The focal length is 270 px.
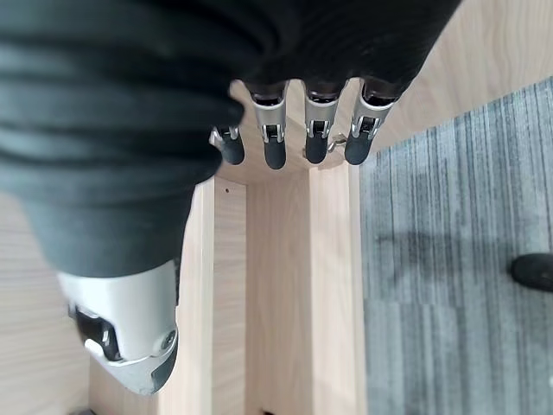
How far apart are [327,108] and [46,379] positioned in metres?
0.57

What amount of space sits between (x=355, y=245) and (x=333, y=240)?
0.05 metres

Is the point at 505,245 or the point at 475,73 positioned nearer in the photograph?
the point at 475,73

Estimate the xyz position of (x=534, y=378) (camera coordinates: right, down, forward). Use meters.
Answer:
(0.464, 0.272, 0.448)

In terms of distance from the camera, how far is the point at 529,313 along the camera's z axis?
18.25 inches

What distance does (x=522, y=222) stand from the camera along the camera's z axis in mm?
483

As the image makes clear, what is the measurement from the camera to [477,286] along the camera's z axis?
0.52 metres

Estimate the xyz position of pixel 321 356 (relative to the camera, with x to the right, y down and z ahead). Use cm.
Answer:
(13.5, 32.0, 63.3)

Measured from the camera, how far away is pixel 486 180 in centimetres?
52.2

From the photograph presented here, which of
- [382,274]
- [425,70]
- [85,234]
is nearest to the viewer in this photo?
[85,234]

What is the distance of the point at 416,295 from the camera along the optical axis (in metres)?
0.58

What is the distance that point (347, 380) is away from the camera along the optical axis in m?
0.59

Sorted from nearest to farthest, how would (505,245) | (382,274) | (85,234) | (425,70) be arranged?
1. (85,234)
2. (425,70)
3. (505,245)
4. (382,274)

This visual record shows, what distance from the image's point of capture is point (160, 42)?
3.9 cm

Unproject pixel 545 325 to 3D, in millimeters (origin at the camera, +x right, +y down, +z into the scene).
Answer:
(478, 180, 447)

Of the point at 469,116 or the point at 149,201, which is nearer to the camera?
the point at 149,201

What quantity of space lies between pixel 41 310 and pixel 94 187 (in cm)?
53.0

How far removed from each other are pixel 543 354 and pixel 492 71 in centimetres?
47.3

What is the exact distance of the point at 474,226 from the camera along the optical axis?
52.7cm

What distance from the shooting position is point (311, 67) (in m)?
0.07

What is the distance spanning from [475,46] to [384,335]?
0.56 metres

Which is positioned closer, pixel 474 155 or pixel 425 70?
pixel 425 70

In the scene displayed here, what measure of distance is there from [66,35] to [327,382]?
729 mm
